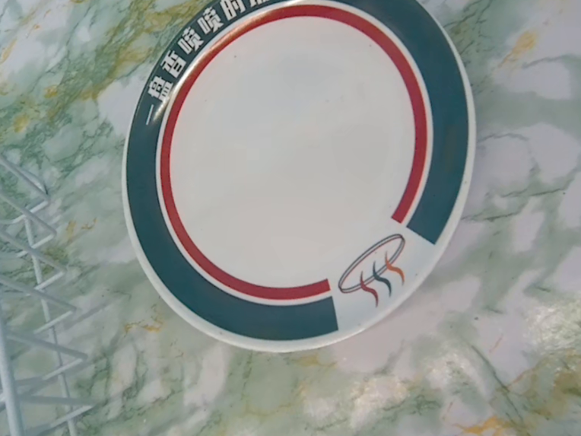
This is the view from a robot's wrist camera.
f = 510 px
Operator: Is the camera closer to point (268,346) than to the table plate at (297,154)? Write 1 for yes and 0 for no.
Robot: 1
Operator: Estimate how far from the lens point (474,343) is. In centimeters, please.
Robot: I'd say 24.1 cm.
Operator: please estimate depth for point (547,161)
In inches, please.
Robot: Its depth is about 9.5 in.
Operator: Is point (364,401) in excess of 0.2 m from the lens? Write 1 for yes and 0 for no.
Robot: 1
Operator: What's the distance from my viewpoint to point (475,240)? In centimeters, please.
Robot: Point (475,240) sits about 24.6 cm away.
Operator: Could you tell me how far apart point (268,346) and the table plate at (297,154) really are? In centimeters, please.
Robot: Best guess: 9.3 cm.
